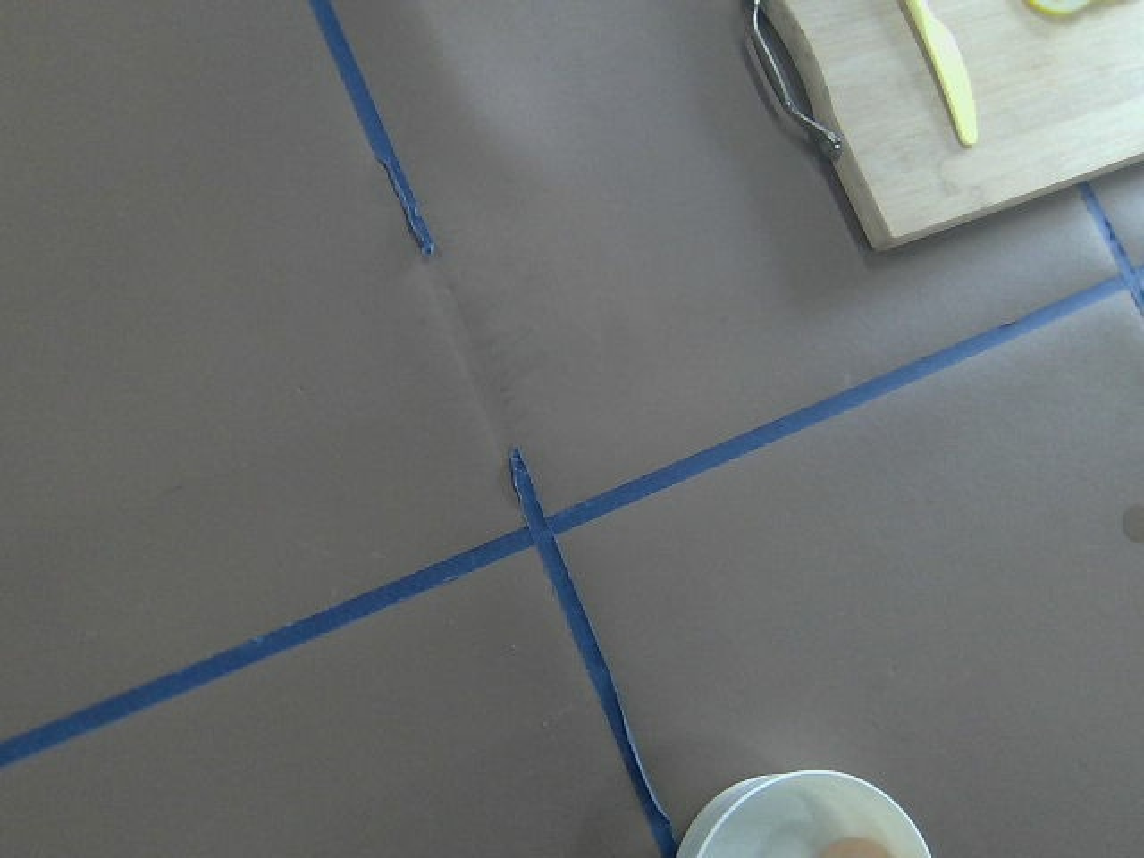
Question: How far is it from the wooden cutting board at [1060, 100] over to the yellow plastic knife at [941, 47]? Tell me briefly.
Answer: It comes to 86mm.

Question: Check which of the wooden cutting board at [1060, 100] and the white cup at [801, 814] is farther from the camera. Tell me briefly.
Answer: I'd go with the wooden cutting board.

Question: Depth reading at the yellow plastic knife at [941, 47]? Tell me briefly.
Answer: Approximately 489mm.

